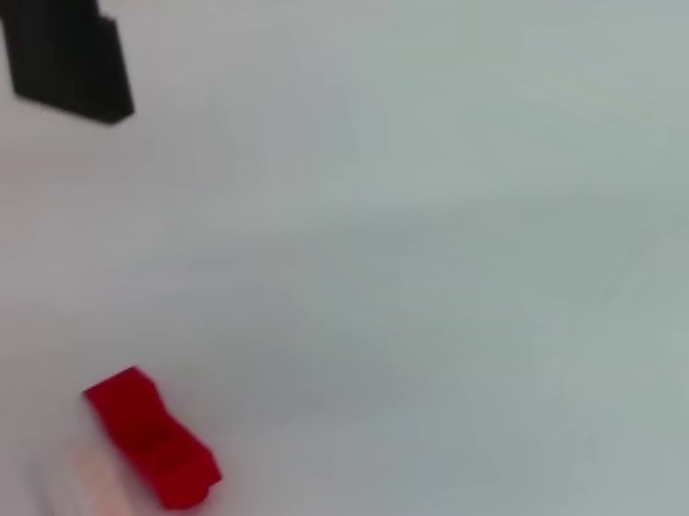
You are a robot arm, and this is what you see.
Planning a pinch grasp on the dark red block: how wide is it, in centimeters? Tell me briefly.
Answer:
Best guess: 1.6 centimetres.
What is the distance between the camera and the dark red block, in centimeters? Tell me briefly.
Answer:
Around 33.1 centimetres.
